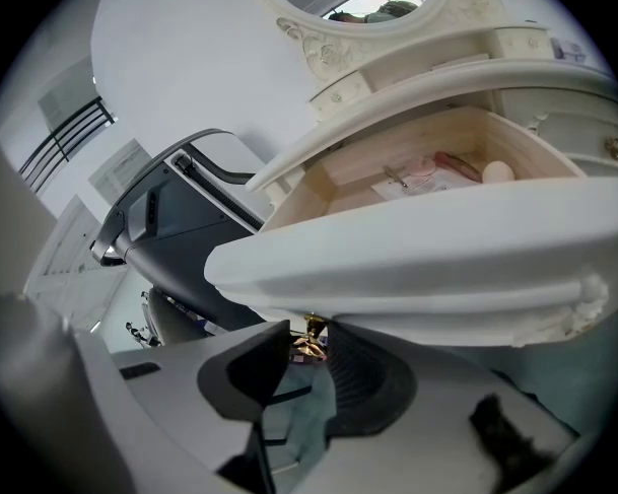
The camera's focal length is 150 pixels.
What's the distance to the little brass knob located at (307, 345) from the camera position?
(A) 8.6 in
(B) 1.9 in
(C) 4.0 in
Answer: (C)
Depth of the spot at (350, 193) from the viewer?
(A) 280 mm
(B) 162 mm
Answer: (A)
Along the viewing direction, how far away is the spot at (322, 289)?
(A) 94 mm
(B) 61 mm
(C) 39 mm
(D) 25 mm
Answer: (A)
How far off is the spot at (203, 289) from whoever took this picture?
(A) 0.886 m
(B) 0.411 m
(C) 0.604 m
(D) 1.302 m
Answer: (B)
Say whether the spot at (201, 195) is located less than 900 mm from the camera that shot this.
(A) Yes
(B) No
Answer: (A)
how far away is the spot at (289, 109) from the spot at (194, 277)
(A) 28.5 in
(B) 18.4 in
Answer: (A)
